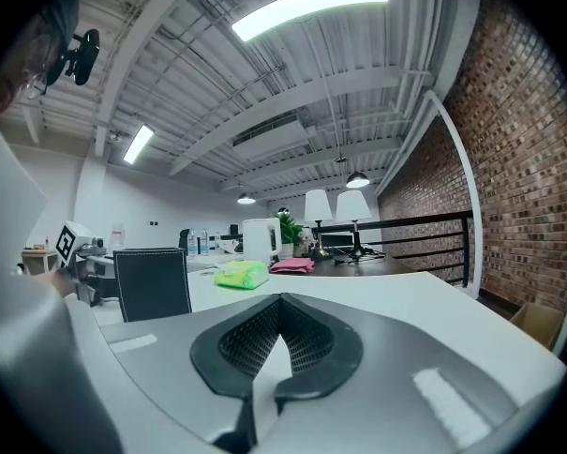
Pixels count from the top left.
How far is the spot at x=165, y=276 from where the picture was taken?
approximately 0.5 ft

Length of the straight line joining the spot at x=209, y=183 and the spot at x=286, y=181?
approximately 9.0 ft

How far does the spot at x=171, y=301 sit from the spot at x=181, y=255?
approximately 0.2 ft

